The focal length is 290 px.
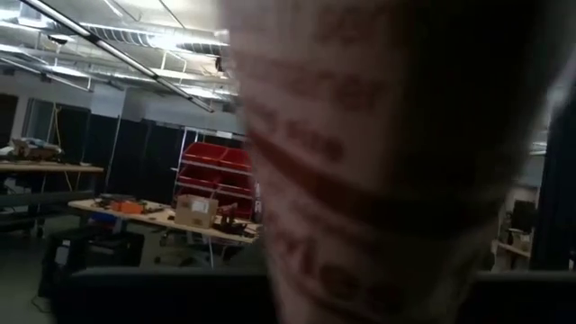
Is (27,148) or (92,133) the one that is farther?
(92,133)

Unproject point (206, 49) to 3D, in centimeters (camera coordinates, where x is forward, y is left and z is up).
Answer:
(392.0, 112.5, 156.5)

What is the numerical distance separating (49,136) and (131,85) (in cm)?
149.4

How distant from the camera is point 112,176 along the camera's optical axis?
4382mm

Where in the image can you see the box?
(360,181)

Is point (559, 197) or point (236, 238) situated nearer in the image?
point (559, 197)

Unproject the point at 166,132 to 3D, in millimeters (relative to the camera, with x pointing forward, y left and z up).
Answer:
(4588, 1954, 508)

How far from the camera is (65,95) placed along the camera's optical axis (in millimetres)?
4500

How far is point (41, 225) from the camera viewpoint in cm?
356.0

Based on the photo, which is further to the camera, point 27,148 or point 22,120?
point 22,120

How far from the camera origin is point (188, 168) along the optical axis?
175.11 inches

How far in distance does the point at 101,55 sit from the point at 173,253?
10.302 ft

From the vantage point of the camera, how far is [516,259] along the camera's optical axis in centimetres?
466.6

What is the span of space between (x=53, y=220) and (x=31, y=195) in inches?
29.56

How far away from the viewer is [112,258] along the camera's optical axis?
2488 mm

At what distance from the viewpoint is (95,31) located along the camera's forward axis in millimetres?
3820

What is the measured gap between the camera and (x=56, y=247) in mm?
2433

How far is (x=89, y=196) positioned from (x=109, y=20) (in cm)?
229.3
